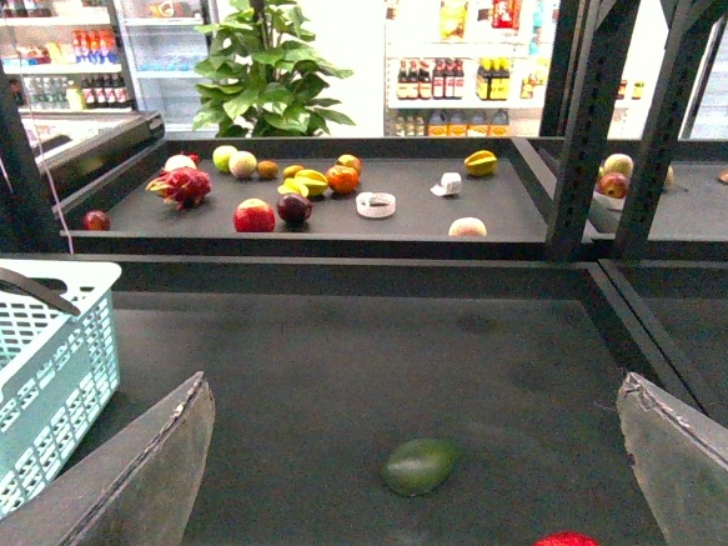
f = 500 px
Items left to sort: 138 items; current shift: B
**Question:** How far from the camera would you say the dark green fruit at (418, 465) is? [mm]
**Answer:** 552

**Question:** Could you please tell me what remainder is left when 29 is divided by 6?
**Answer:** A remainder of 5

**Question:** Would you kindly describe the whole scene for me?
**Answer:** The view looks across dark display bins, with a few items in the near one and an assortment of colourful fruit in the one behind it. A pale, perforated basket is on the left, and two gripper fingers reach in from the lower edges. In the background there are a leafy green plant and shelves of bottles and packaged goods.

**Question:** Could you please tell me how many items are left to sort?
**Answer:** There are 138 items left to sort.

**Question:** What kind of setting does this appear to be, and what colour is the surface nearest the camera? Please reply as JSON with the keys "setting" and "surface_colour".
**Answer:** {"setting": "grocery store", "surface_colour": "black"}

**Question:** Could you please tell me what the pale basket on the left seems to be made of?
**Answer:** The basket seems to be made of plastic.

**Question:** What's the additional depth of point (281, 171) compared with point (104, 209)? [mm]
**Answer:** 259

